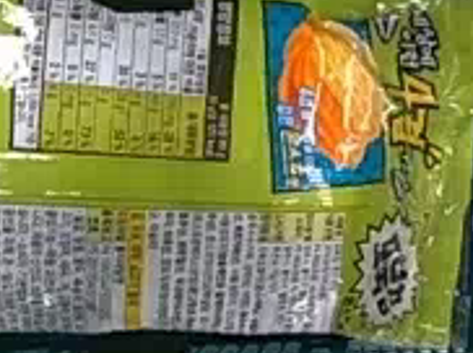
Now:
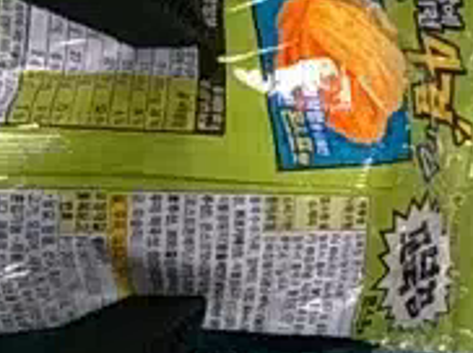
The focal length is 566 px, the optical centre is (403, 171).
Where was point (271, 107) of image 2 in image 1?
[272, 130]
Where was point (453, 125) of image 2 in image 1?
[425, 151]
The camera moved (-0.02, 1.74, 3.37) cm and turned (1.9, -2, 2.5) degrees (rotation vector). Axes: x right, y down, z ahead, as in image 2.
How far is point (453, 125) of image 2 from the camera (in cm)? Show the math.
Match in image 1: (425, 151)
Lens distortion: small
Corrected for the turn = (425, 151) rotated by (-1.9, 2, -2.5) degrees = (444, 168)
Disparity in y = 168 − 125 = 43 px
Pixels from centre = 168 − 171 = -3 px
Depth = (focal length × move down − pixels from centre × move ahead) ÷ disparity = (566 × 1.74 − (-3) × 3.37) ÷ 43 = (984.84 − (-10.11)) ÷ 43 = 994.95 ÷ 43 = 23.1 cm
